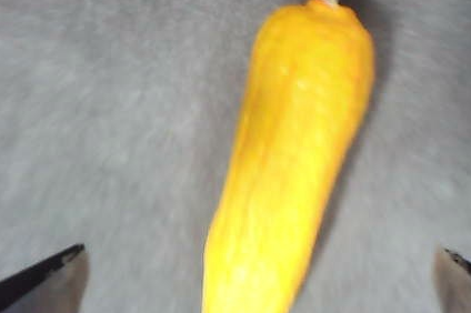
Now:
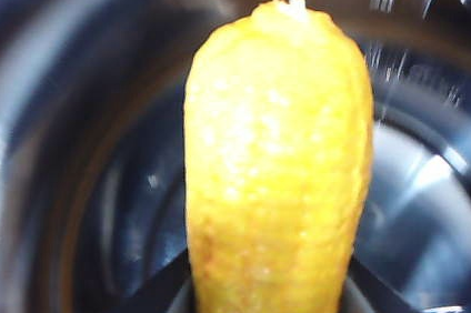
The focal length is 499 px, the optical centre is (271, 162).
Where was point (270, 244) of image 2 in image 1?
moved
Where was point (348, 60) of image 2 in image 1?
moved
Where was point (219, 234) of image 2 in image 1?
moved
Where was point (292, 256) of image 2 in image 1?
moved
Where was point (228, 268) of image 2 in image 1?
moved
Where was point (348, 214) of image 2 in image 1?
moved
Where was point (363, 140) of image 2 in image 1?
moved
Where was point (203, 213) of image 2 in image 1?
moved
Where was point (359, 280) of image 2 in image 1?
on the gripper
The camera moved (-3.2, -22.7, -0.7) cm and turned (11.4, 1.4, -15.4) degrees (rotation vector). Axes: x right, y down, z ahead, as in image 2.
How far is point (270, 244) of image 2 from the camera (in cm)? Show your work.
Same point in image 1: it moved, so can't triangulate
Depth by eye ~ 9.0 cm
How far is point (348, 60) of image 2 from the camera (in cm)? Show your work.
Same point in image 1: it moved, so can't triangulate
Depth by eye ~ 9.2 cm
